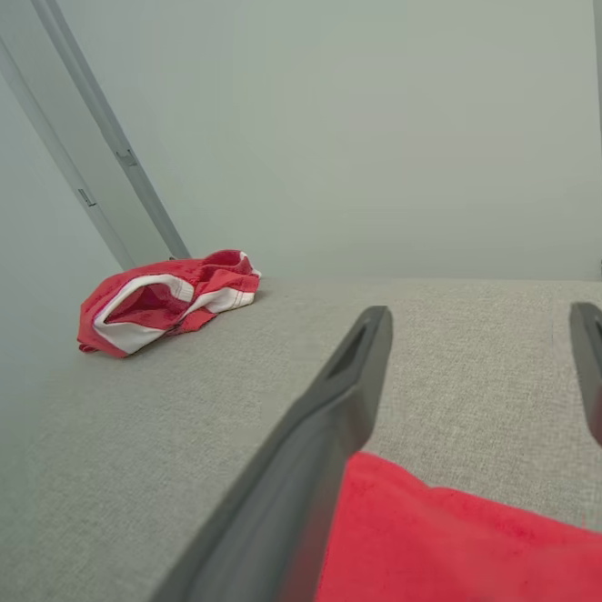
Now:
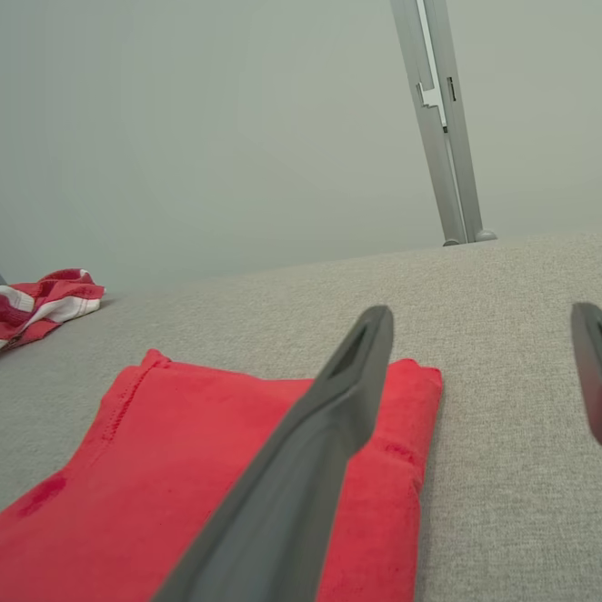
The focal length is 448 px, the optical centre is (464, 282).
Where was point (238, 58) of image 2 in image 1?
[405, 36]
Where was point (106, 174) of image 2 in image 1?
[268, 151]
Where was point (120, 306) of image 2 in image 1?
[273, 302]
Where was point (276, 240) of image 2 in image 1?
[421, 233]
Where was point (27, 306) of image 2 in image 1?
[187, 295]
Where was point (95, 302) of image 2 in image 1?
[249, 295]
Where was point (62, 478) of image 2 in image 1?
hidden
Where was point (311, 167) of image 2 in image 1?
[467, 160]
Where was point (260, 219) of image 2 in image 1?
[407, 210]
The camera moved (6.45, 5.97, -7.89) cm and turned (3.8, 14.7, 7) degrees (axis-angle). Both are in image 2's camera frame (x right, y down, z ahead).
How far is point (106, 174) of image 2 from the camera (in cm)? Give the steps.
Same point in image 1: (268, 151)
Lens distortion: too large to triangulate
Depth ≈ 73.0 cm
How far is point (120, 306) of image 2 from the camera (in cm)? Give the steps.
Same point in image 1: (273, 302)
Lens distortion: too large to triangulate
Depth ≈ 49.3 cm
